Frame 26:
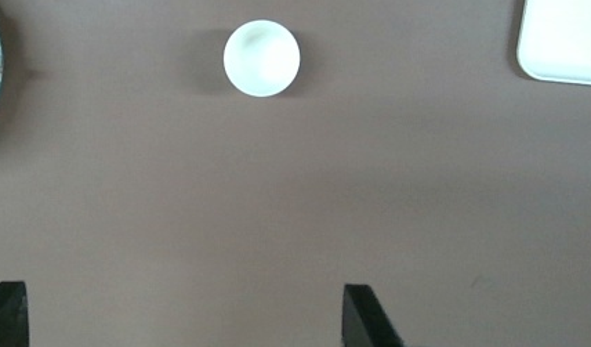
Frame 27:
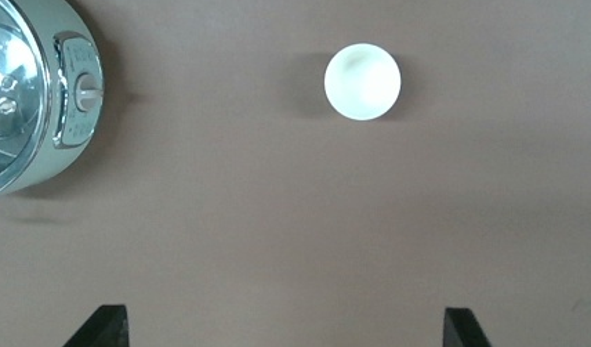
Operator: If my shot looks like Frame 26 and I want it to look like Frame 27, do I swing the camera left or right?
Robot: left
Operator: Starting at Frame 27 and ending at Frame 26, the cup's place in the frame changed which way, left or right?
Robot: left
